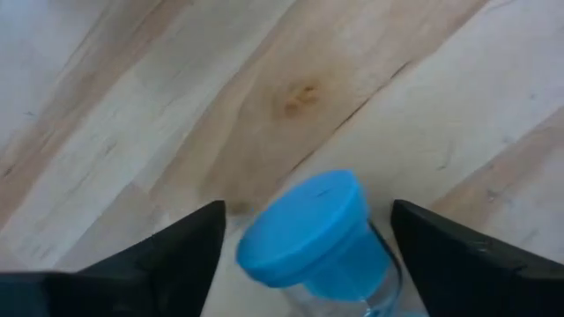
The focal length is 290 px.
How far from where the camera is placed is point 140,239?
0.115m

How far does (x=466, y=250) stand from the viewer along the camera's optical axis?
0.226ft

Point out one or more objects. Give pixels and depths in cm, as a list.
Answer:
- round blue cap [304,231]: 8.4 cm

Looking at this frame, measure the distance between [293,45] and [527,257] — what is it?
0.275 feet

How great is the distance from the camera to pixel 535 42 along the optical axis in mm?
89

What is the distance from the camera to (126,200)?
111mm

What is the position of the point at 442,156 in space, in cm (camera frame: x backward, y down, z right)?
(-9.9, -0.2, 5.5)

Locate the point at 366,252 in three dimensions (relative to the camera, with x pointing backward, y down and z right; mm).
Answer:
(-97, 31, 28)

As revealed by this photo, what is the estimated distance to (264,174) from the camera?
0.105 metres

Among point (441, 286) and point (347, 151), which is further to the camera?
point (347, 151)

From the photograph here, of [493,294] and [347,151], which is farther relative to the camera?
[347,151]

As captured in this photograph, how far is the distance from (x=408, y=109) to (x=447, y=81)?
1.5 cm

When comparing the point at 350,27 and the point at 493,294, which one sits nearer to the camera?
the point at 493,294

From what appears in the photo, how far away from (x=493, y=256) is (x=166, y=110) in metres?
0.104

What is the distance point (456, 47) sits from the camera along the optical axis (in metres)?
0.090

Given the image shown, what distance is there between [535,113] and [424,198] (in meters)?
0.045

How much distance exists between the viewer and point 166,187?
108mm

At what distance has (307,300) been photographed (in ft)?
0.393
